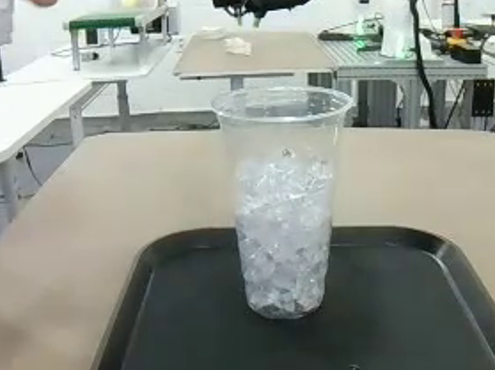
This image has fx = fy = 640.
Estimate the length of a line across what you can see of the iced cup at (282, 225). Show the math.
Actual span ≈ 16.2 cm
Edge pixels: (282, 87), (282, 317)
Span in pixels = 317 − 87 = 230 px
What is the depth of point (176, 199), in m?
0.658
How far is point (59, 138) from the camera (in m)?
3.714
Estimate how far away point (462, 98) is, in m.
2.402
